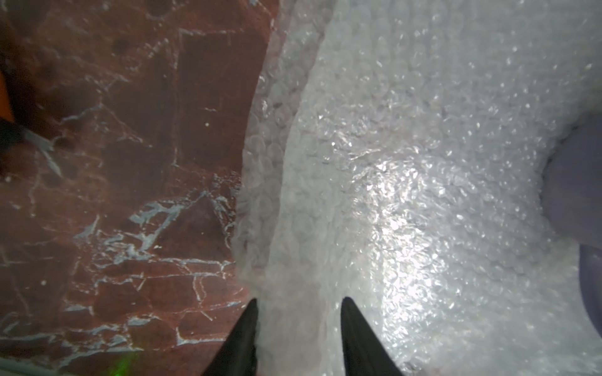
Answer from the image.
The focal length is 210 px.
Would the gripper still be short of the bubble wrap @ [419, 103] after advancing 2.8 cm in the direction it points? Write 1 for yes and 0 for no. 1
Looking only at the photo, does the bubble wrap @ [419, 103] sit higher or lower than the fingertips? higher
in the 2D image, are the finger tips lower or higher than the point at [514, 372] higher
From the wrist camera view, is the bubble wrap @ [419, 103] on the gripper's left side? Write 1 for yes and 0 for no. 0
